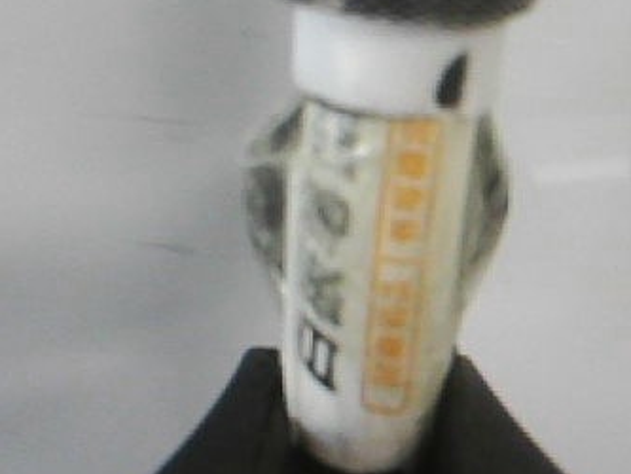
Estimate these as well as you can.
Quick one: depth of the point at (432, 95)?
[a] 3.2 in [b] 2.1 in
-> [a] 3.2 in
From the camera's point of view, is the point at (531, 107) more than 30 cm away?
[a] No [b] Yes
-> [a] No
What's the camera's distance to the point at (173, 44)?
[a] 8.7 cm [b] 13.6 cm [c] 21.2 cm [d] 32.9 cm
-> [b] 13.6 cm
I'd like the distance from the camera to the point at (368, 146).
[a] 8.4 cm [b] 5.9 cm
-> [a] 8.4 cm
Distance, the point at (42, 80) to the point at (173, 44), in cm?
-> 2.0 cm
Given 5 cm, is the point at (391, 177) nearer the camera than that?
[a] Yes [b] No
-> [b] No
